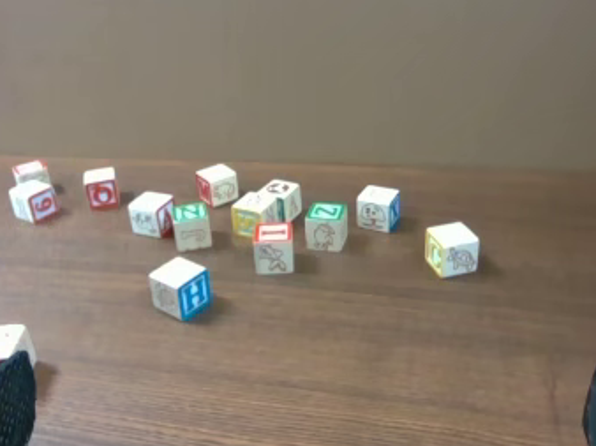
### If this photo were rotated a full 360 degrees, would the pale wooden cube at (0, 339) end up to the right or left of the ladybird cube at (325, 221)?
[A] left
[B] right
A

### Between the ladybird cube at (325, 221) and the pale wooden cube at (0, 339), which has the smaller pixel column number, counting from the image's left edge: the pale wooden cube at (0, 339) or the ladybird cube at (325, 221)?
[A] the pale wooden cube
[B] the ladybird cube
A

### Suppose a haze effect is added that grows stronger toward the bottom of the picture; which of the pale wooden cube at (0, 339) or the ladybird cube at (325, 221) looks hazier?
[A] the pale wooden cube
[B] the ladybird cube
A

